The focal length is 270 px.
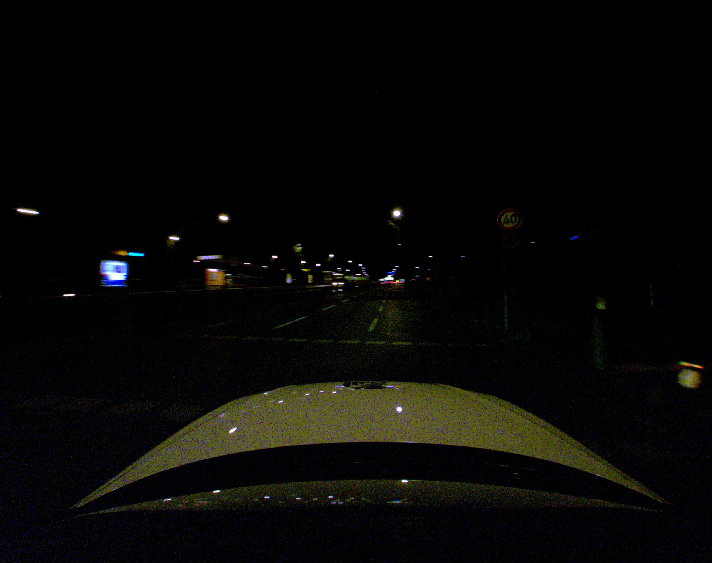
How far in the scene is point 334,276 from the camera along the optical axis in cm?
6019

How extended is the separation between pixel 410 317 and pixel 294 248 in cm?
5853

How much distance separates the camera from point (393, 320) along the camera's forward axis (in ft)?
35.7

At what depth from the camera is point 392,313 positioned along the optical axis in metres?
13.2

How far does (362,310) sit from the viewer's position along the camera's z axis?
47.9 ft

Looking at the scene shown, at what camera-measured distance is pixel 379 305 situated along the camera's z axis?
1829 centimetres

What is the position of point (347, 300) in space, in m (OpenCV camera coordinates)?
(-1.15, 1.70, 22.30)

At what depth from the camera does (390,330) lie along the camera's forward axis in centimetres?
851

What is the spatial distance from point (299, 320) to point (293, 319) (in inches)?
9.9

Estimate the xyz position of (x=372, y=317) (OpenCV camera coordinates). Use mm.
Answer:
(490, 1644, 11898)

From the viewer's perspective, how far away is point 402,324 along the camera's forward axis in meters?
9.72

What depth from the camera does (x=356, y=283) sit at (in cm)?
7418

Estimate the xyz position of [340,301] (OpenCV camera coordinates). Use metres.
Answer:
(-1.65, 1.67, 21.09)

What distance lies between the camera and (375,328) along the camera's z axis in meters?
8.88
